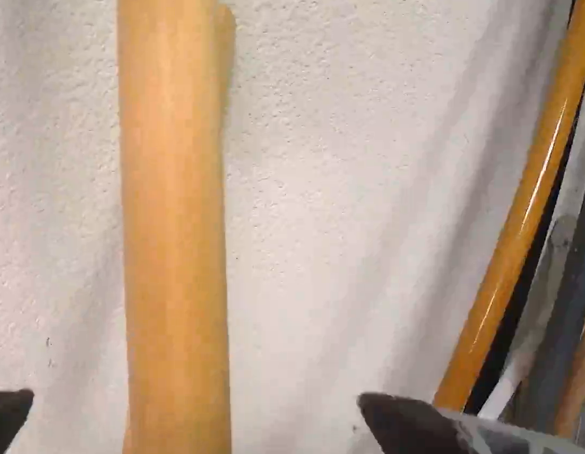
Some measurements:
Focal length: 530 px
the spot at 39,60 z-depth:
23.9 centimetres
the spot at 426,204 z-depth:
51.4 centimetres
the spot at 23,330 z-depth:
28.4 centimetres
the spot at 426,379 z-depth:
67.6 centimetres
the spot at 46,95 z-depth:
24.7 centimetres
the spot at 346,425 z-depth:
58.8 centimetres
